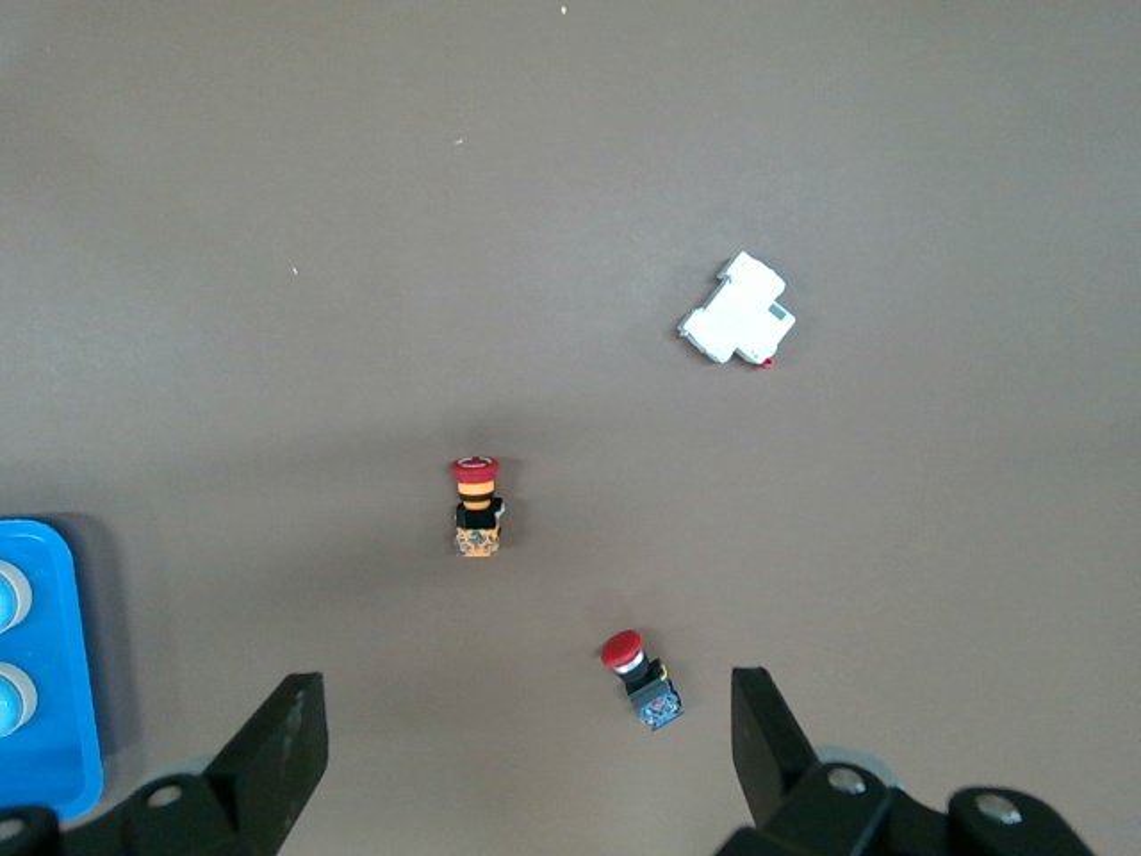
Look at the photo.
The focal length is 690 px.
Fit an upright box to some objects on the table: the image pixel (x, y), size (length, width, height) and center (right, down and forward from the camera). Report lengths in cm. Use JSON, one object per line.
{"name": "toy figurine", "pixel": [478, 514], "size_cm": [7.9, 3.6, 3.0], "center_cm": [-7.4, 6.3, 56.5]}
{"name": "toy figurine", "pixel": [649, 689], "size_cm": [8.1, 3.7, 3.2], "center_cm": [6.1, 21.1, 58.4]}

